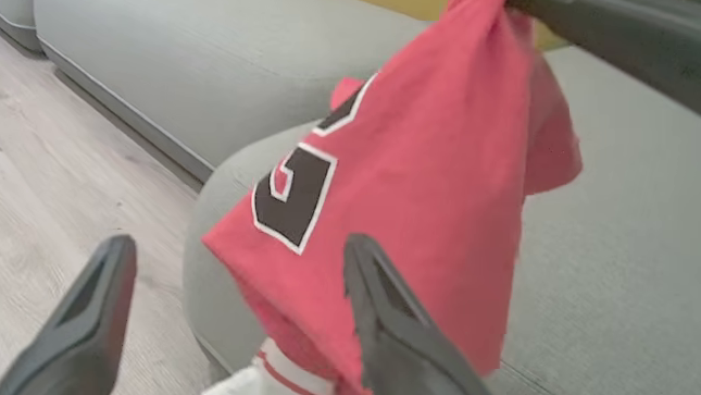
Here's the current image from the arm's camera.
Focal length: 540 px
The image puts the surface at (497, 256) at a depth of 19 cm.
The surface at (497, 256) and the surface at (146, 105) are 107 cm apart.
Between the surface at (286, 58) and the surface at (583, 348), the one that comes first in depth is the surface at (583, 348).
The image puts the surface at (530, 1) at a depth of 19 cm.
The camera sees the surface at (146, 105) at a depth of 111 cm.
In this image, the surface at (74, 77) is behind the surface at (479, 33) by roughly 119 cm.
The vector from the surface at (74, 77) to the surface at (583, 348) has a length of 142 cm.
